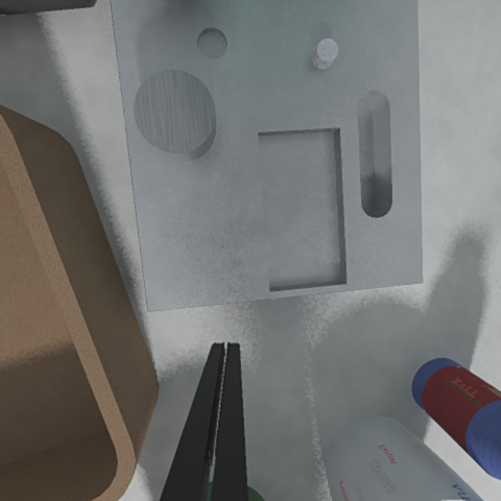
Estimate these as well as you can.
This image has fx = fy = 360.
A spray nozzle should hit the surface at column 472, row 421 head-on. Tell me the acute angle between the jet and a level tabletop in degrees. about 1 degree
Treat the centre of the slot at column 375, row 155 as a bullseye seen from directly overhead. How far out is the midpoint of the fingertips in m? about 0.130 m
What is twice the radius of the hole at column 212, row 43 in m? about 0.018 m
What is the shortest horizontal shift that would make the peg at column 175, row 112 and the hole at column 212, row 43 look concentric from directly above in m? about 0.052 m
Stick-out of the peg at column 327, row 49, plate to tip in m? about 0.012 m
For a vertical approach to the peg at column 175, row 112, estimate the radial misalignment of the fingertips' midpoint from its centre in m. about 0.101 m
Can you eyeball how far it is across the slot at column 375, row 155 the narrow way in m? about 0.022 m
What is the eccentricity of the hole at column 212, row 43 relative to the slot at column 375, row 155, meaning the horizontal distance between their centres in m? about 0.122 m
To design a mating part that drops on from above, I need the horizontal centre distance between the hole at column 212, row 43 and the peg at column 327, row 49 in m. about 0.067 m
